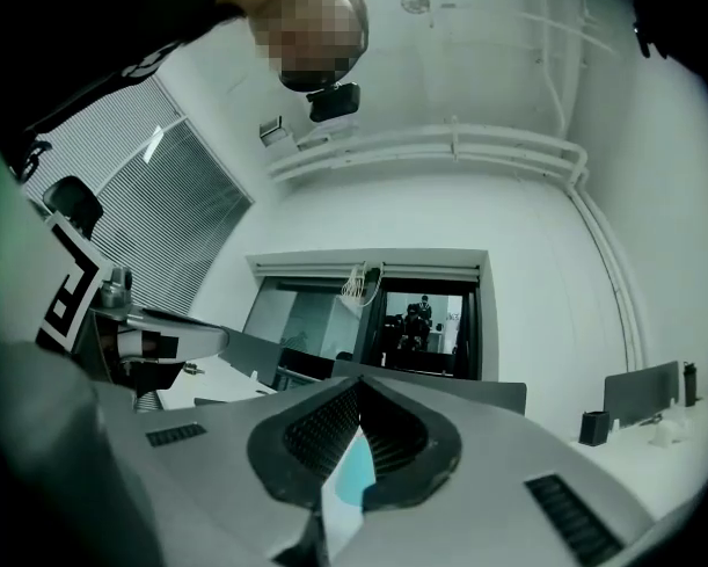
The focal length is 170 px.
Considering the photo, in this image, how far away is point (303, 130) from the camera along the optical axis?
5.603 ft

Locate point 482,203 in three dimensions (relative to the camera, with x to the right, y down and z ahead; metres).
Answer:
(1.003, -0.639, 1.127)

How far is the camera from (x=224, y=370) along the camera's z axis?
811 millimetres

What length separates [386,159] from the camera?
1.475 metres

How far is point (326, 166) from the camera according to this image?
1680 millimetres

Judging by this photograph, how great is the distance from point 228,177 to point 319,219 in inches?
42.76

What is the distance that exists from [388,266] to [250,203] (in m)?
1.666

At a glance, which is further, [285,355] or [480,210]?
[285,355]

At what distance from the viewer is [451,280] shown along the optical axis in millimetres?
1123

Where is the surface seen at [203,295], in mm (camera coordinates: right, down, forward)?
(-1411, 96, 1356)

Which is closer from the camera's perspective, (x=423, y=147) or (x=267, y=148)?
(x=423, y=147)

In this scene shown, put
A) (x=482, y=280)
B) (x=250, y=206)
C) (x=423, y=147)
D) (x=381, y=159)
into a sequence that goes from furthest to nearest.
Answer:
(x=250, y=206) > (x=381, y=159) > (x=423, y=147) > (x=482, y=280)

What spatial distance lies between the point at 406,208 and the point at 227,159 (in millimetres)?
1854

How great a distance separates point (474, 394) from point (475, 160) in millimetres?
2156

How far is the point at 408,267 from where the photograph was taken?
1241 millimetres

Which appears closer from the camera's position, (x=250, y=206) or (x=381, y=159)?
(x=381, y=159)

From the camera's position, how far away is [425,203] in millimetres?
1292

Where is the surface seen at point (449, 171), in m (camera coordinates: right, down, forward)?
(0.937, -1.133, 1.458)

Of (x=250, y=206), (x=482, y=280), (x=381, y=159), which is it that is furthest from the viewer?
(x=250, y=206)

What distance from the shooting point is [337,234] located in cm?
139.9

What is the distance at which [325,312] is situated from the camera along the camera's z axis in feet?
5.491

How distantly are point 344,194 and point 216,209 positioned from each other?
129.7 centimetres

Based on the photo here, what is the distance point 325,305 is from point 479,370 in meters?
1.381
